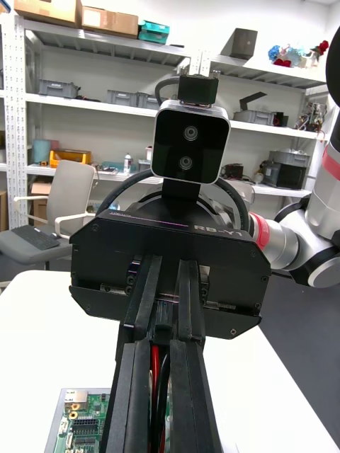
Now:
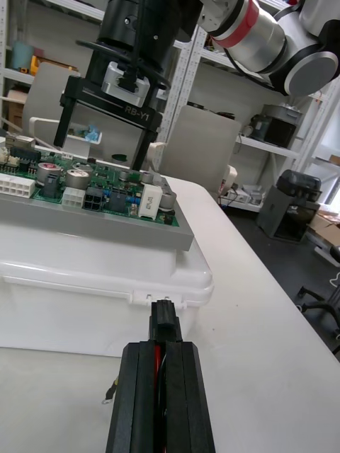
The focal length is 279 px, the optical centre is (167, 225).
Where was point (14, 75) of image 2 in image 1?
[36, 170]
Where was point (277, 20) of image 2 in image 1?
[285, 215]
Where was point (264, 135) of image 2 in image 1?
[276, 181]
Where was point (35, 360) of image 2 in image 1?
out of view
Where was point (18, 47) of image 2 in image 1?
[37, 144]
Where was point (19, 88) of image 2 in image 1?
[41, 178]
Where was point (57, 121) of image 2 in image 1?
[81, 215]
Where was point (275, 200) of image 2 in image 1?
hidden
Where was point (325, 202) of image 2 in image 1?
out of view
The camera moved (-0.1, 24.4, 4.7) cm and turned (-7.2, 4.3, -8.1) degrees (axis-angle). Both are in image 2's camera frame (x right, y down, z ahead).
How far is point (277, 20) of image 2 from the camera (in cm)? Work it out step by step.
In image 1: (285, 215)
Lens distortion: too large to triangulate
Depth by eye: about 38.6 cm
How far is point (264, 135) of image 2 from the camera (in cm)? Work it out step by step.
In image 1: (276, 181)
Lens distortion: small
Corrected for the turn = (276, 181) rotated by (7.2, -4.3, 8.1) degrees = (262, 160)
Shift in y = 160 - 135 = 25 px
Pixels from centre = 160 - 225 = -65 px
Depth = (focal length * move down - pixels from centre * move ahead) / shift = (279 * 24.4 - (-65) * 4.7) / 25 = (6807.6 - (-305.5)) / 25 = 7113.1 / 25 = 284.5 cm
